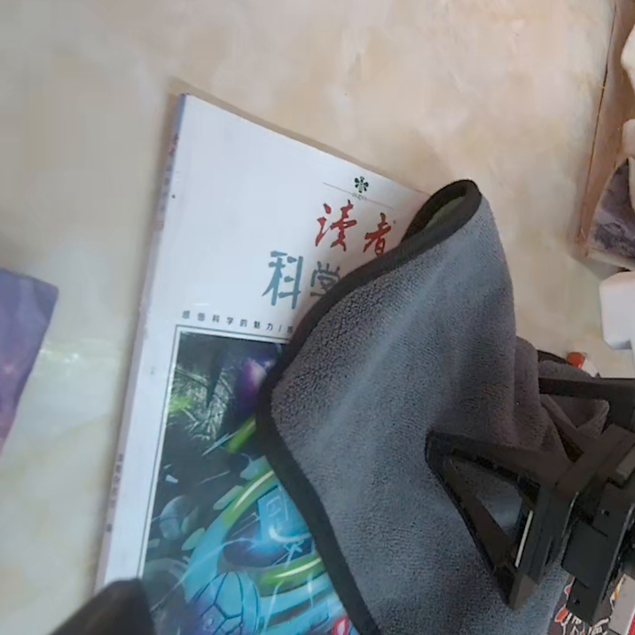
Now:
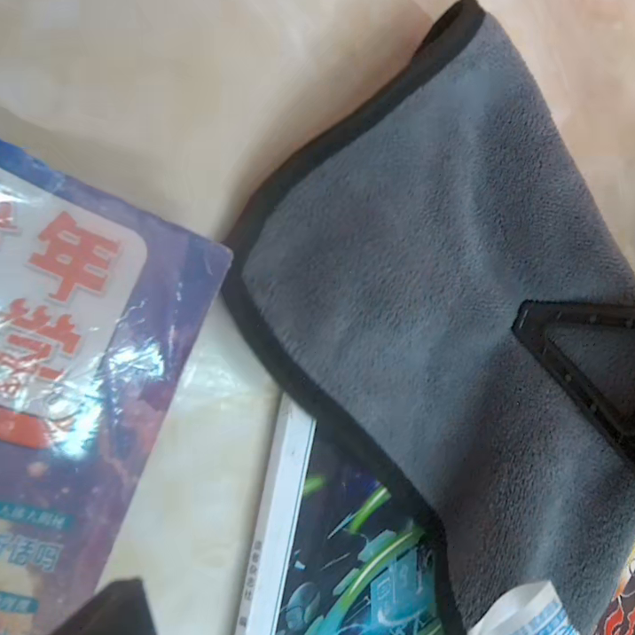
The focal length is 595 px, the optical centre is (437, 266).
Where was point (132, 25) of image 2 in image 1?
out of view
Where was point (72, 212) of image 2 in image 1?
out of view
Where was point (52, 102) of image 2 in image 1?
out of view
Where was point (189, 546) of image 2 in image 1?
[64, 558]
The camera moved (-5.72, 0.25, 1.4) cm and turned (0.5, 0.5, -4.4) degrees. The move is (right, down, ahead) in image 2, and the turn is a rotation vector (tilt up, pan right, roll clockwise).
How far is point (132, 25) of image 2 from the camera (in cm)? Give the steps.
Same point in image 1: out of view, so can't triangulate
Estimated depth ~ 16.7 cm
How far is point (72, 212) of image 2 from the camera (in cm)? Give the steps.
Same point in image 1: out of view, so can't triangulate
Estimated depth ~ 14.4 cm
